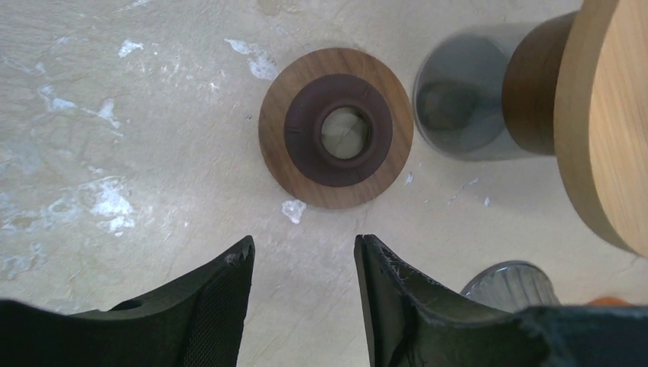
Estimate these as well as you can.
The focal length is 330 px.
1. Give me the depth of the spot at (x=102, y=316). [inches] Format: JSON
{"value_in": 2.4}
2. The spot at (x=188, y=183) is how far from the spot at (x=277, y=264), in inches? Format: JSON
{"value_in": 3.2}
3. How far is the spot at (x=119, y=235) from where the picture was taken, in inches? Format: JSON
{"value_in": 7.9}
